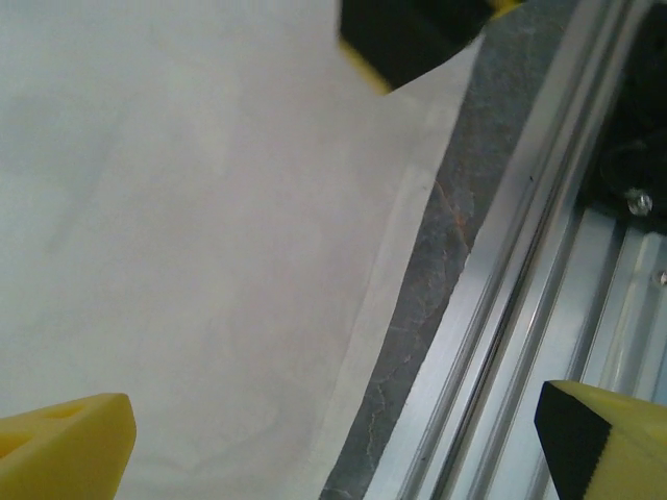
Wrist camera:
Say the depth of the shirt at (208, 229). ~270 millimetres
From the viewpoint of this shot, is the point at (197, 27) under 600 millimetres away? Yes
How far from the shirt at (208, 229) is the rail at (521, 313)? ~207 millimetres
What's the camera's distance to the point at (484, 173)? ~288 millimetres
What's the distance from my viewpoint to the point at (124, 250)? ~265 millimetres
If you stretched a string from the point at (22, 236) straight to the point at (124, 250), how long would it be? ~69 millimetres
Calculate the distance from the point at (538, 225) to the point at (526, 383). ~107 millimetres
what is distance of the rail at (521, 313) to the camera ~255 millimetres
